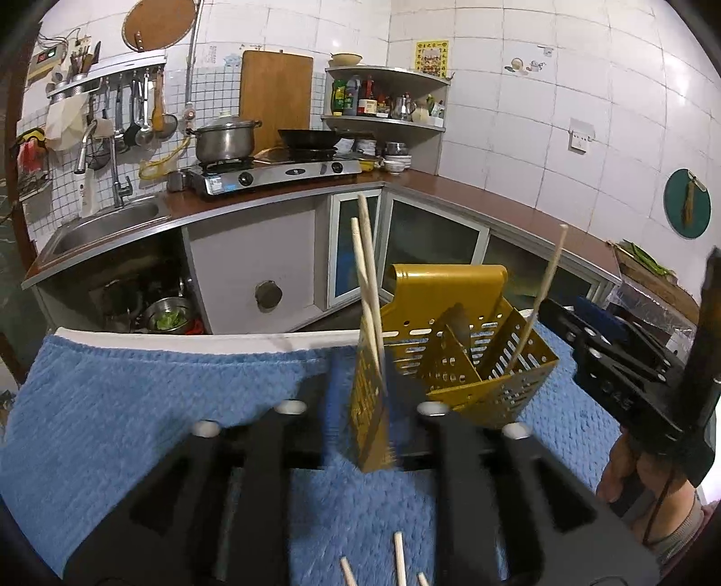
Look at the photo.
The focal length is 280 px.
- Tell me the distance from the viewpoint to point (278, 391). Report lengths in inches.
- roughly 11.0 inches
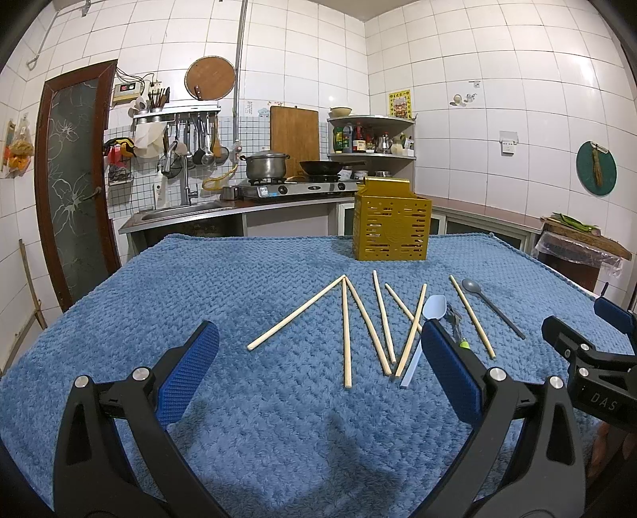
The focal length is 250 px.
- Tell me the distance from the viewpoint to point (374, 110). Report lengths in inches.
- roughly 82.3 inches
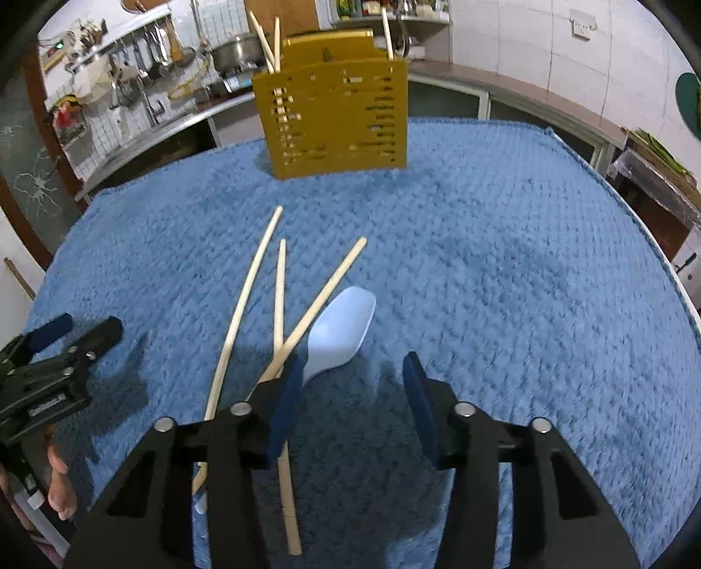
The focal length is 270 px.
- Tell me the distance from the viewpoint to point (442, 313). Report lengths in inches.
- roughly 6.6 inches
